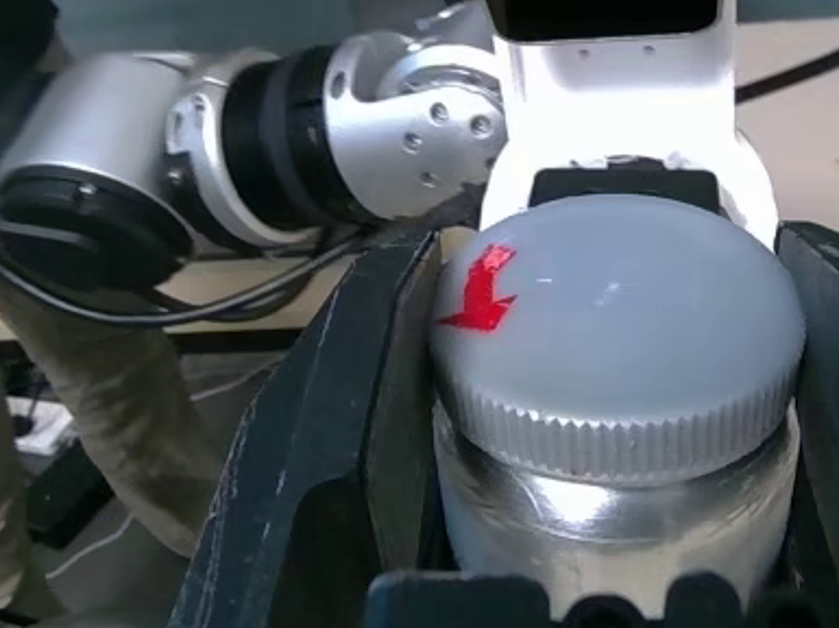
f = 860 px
Before the grasp: does the cap fit within a 3 cm grip aperture? Reply YES or NO. NO.
What's the camera depth reading for the cap? Approximately 11.4 cm.
